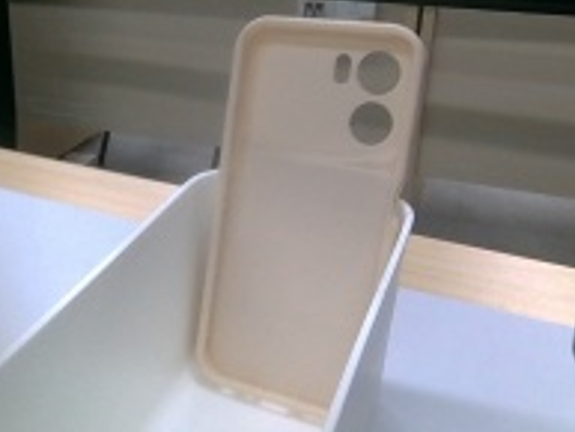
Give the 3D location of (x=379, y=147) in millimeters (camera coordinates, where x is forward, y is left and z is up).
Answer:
(273, -37, 28)

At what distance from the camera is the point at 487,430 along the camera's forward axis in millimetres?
300

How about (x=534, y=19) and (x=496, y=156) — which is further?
(x=496, y=156)

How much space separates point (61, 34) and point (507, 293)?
60.83 inches

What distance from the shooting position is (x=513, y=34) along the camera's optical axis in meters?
1.347

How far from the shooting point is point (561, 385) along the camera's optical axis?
32.7 centimetres

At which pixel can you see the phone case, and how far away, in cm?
(311, 224), 29.0 cm

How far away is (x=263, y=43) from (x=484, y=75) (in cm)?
121.8

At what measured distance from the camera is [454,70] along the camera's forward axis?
141.6cm

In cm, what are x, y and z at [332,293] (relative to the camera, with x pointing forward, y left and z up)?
(29.2, -1.8, -3.4)

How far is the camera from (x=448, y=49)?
1.401 meters

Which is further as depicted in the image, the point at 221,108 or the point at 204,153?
the point at 204,153

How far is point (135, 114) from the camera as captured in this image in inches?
66.96

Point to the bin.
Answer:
[356, 385]

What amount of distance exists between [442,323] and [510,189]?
121.2 cm

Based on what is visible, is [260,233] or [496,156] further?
[496,156]

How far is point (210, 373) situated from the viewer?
1.006 feet

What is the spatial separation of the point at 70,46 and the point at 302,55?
156.0 cm

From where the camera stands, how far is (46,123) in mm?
1815
